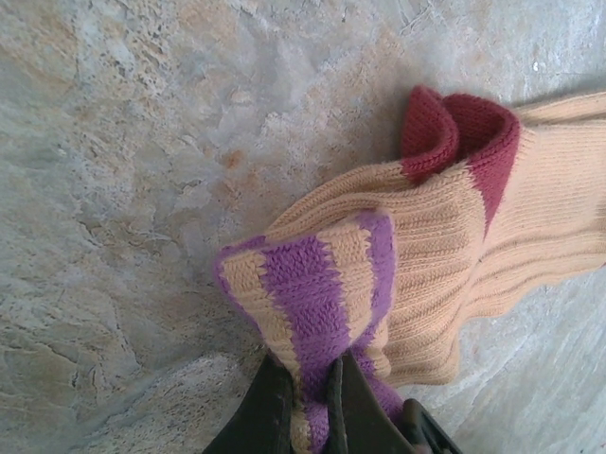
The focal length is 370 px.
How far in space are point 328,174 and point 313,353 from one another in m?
0.05

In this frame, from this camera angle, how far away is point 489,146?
98 millimetres

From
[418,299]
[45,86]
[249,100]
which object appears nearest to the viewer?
[45,86]

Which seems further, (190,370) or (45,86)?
(190,370)

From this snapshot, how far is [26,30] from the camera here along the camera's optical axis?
0.06 metres

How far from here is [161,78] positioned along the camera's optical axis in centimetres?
7.4

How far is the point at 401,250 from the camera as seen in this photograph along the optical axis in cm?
9.8

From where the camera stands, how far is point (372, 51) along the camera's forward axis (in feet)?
0.32

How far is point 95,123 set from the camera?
0.231 feet

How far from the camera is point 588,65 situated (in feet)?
0.52

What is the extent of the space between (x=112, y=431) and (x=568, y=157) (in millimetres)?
177

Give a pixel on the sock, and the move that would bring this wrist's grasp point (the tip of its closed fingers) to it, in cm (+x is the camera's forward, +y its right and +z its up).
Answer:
(464,227), offset (0.5, 4.3, 3.3)

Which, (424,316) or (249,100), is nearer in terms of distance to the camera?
(249,100)

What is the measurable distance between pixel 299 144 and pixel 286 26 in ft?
0.09

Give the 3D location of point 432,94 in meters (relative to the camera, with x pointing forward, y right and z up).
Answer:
(0.110, 0.039, 0.040)

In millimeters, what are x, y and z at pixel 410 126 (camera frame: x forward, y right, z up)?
(109, 32, 30)

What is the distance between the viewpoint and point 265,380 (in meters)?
0.07

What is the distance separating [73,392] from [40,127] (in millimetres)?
58
